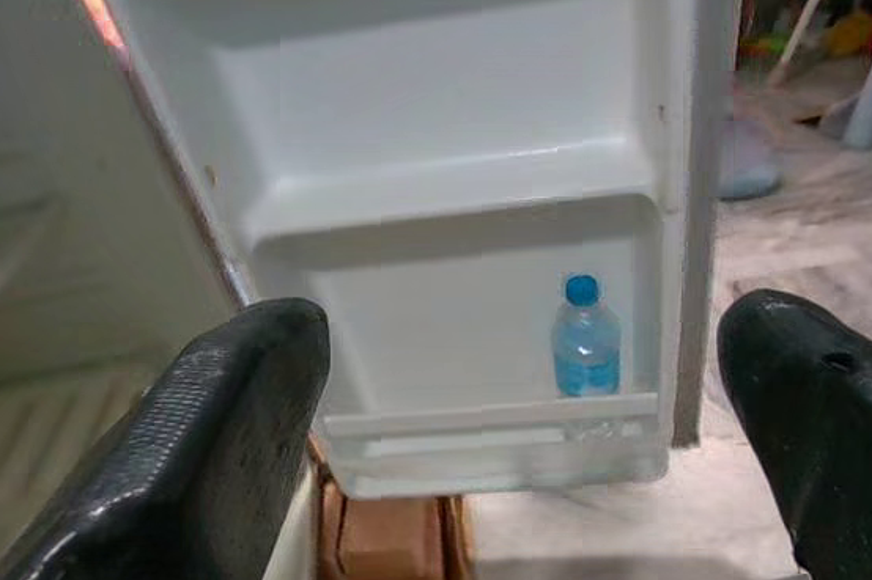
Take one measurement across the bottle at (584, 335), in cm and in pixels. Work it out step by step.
Actual size ≈ 6.1 cm
Edge pixels: (551, 335), (620, 335)
Size in pixels = 620 - 551 = 69 px
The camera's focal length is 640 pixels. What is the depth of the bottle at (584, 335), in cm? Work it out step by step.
Distance = focal length · actual size / size in pixels = 640 · 6.1 / 69 = 56.6 cm
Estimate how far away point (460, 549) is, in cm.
90.8
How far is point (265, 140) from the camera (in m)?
0.50
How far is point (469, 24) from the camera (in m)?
0.44
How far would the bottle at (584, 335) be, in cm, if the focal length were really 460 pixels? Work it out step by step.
Distance = focal length · actual size / size in pixels = 460 · 6.1 / 69 = 40.7 cm
